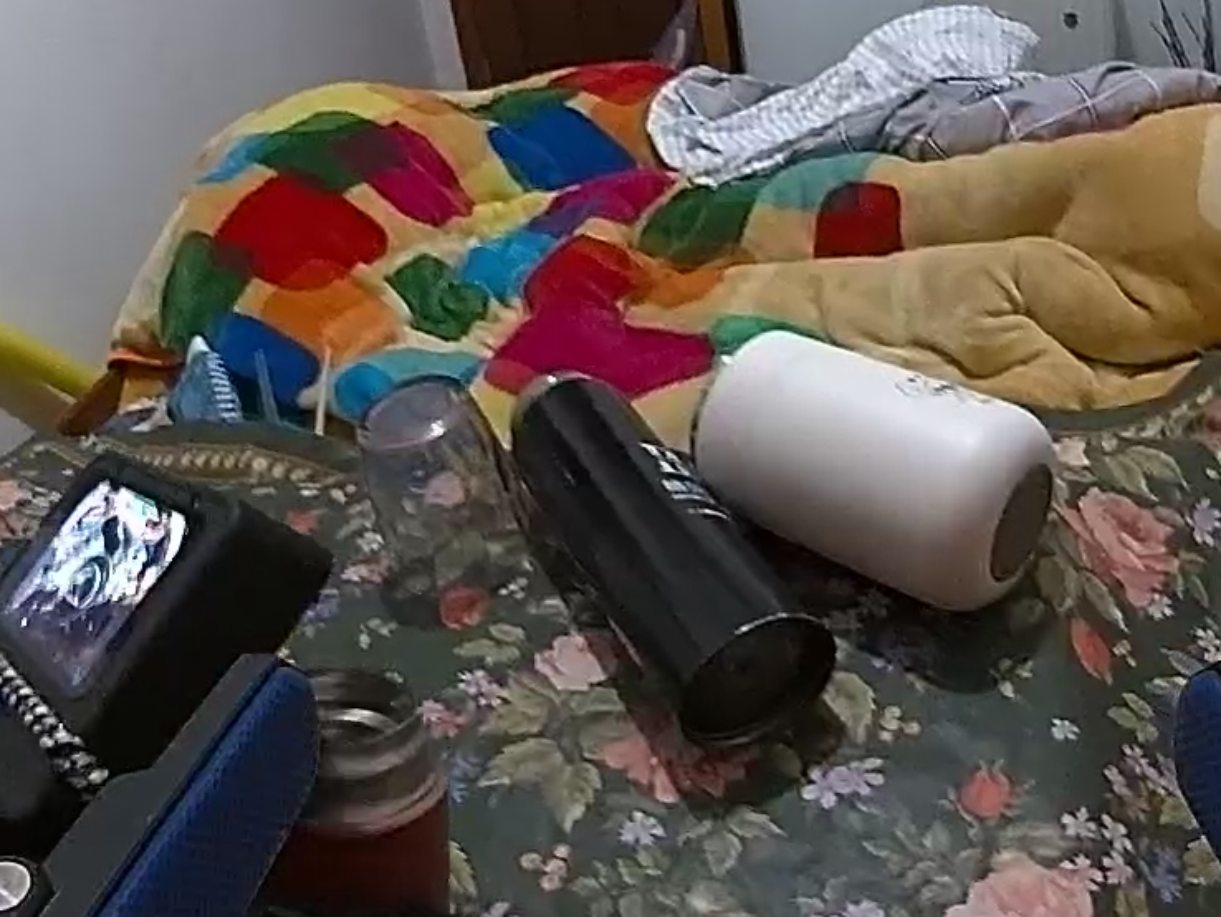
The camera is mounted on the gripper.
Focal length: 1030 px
Q1. If the image were spun a whole turn in its own plane, would the white tumbler @ [919, 480] lie to the right or left of the black tumbler @ [662, 556]?
A1. right

Q2. If a robot asked for the leftmost of the black tumbler @ [662, 556] and the white tumbler @ [919, 480] picked the black tumbler @ [662, 556], did it make a mistake?
A2. no

